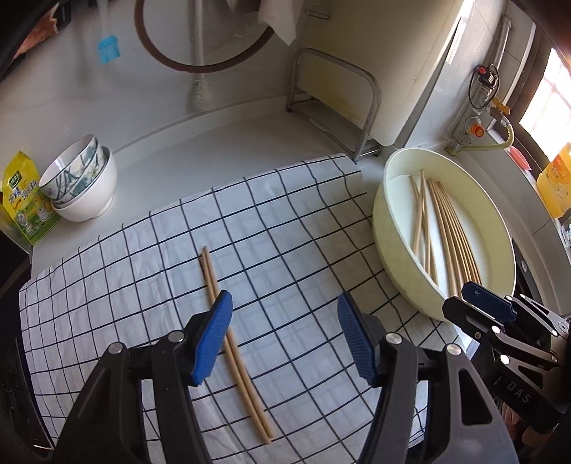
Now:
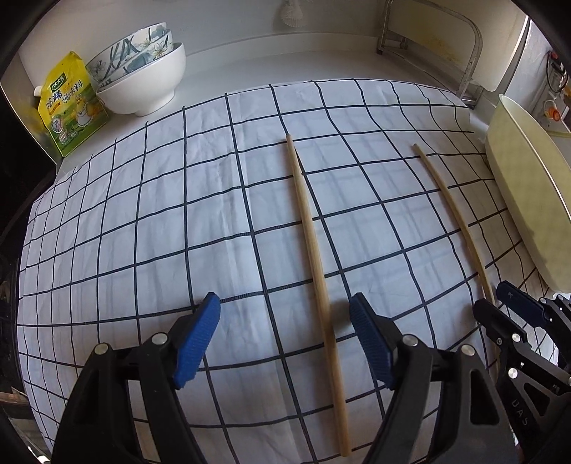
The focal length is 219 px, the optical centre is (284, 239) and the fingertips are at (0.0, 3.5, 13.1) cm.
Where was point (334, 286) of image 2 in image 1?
[246, 351]
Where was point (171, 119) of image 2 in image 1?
[116, 237]
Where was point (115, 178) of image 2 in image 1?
[87, 285]
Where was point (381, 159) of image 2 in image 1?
[261, 261]
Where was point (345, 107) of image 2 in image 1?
[238, 212]
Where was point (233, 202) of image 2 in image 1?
[169, 310]
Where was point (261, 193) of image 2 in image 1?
[184, 303]
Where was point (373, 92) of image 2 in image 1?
[262, 191]
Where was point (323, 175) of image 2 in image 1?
[221, 283]
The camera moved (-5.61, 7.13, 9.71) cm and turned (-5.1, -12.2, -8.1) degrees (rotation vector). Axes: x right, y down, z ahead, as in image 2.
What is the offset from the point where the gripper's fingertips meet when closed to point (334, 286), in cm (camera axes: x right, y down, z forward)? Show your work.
Same point in image 1: (246, 351)
Lens distortion: too large to triangulate
Estimated depth ≈ 12.6 cm
Right of the camera = (x - centre x) × depth / focal length = (334 - 284) × 12.6 / 219 = 2.9 cm
Down from the camera = (y - centre y) × depth / focal length = (286 - 239) × 12.6 / 219 = 2.7 cm
From the fingertips = (right, down, depth) - fingertips = (2.9, 2.7, 12.6) - (0.0, 3.5, 13.1) = (2.9, -0.8, -0.5) cm
Would closing now pinch that exact spot? maybe
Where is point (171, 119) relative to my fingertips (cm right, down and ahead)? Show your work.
Same point in image 1: (116, 237)
Lens distortion: too large to triangulate
Estimated depth ≈ 18.2 cm
Right of the camera ≈ -11.9 cm
Down from the camera ≈ -12.6 cm
From the fingertips = (right, down, depth) - fingertips = (-11.9, -12.6, 18.2) - (0.0, 3.5, 13.1) = (-11.9, -16.1, 5.1) cm
Would closing now pinch that exact spot? no
